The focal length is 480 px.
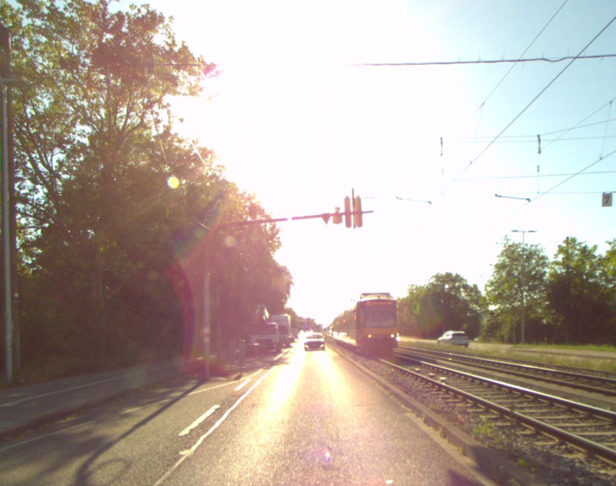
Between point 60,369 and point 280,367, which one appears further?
point 280,367

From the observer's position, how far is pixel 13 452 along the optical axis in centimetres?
692

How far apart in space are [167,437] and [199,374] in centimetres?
1218

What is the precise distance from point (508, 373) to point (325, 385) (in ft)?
20.4

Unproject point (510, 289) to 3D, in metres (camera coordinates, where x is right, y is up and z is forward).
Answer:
(24.42, -5.82, 58.57)

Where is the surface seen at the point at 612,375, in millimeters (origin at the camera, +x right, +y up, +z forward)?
(9021, -3942, 13886)

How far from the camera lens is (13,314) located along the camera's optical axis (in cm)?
1516

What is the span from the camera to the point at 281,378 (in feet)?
54.9

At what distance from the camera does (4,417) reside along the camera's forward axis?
912cm

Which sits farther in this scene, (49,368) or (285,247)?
(285,247)

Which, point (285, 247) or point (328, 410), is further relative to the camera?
point (285, 247)

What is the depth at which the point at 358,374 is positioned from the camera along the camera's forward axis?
56.3 feet

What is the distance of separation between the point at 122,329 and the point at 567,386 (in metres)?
18.2

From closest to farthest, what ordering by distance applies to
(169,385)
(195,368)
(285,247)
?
(169,385)
(195,368)
(285,247)

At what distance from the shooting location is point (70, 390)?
1342cm

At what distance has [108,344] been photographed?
21.2m

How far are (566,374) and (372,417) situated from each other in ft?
30.2

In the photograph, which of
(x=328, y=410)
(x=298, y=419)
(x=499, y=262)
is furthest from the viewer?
(x=499, y=262)

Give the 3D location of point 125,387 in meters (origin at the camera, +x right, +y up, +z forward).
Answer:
(-5.60, -4.42, 14.26)

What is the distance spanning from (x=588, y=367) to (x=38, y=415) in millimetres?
16634

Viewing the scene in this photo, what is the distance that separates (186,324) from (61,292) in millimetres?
11805

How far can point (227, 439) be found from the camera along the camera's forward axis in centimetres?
720

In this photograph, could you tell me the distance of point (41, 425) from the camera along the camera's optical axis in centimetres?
839
